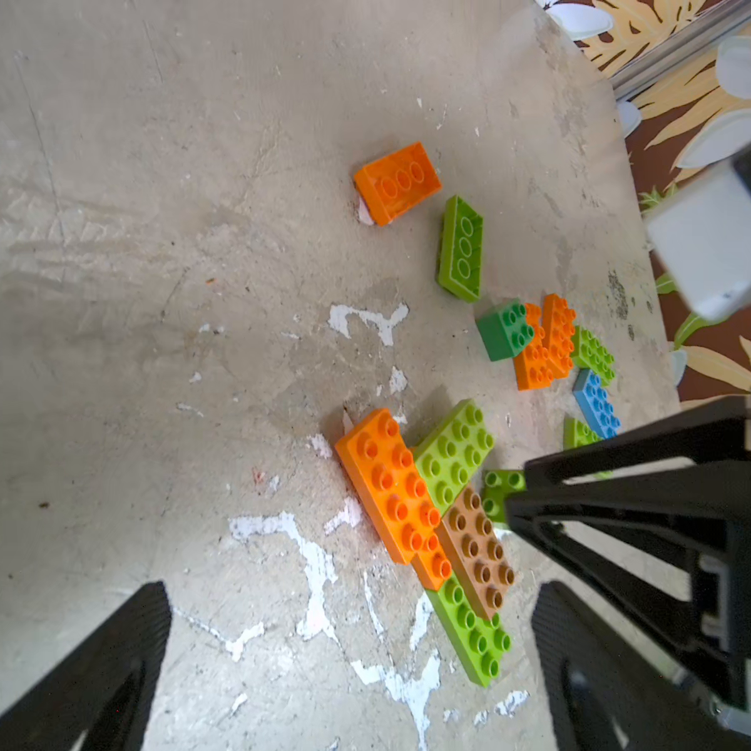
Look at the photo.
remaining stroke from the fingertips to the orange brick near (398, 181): 21.2 cm.
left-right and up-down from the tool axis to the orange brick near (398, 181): Right by 2.5 cm, then up by 6.8 cm.
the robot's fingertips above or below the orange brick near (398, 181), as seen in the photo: Below.
